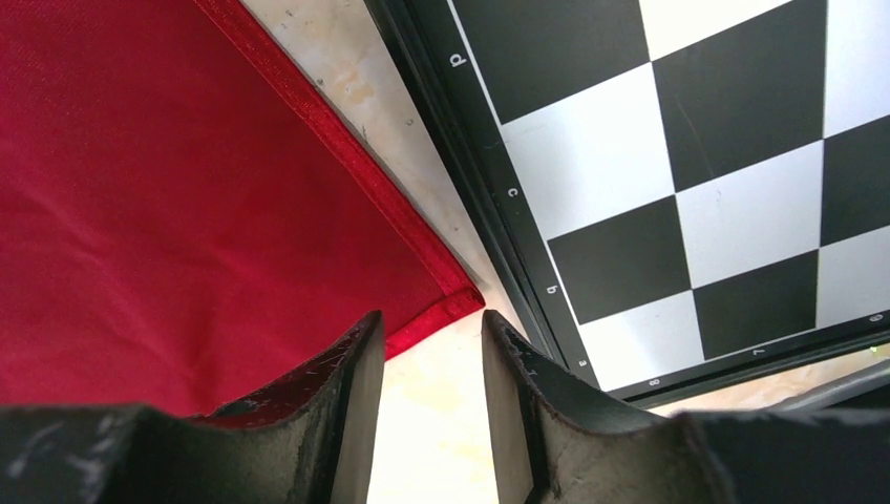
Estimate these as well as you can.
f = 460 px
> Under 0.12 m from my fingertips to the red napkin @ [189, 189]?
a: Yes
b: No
a
